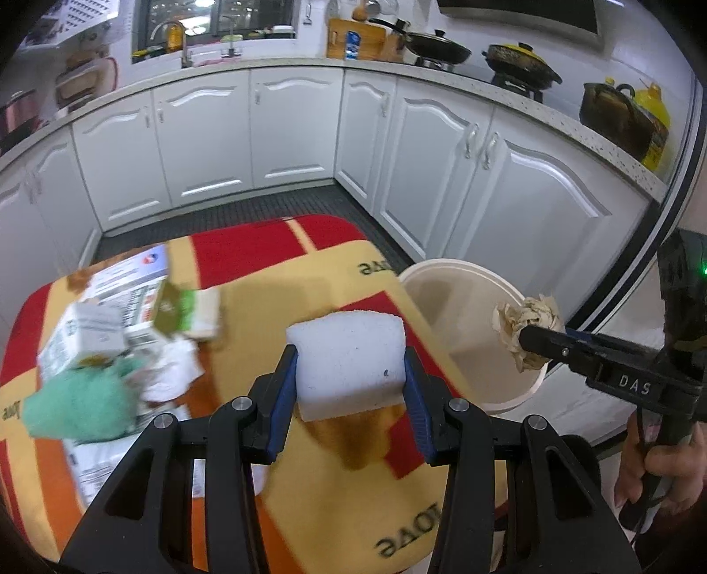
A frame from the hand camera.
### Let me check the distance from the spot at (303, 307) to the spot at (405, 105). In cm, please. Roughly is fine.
90 cm

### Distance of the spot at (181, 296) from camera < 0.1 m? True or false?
false

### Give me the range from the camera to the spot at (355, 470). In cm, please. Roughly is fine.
16 cm

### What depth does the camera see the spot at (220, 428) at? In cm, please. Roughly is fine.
6 cm

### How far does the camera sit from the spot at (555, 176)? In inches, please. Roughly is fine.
17 in

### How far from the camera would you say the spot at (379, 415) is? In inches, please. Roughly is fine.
8 in

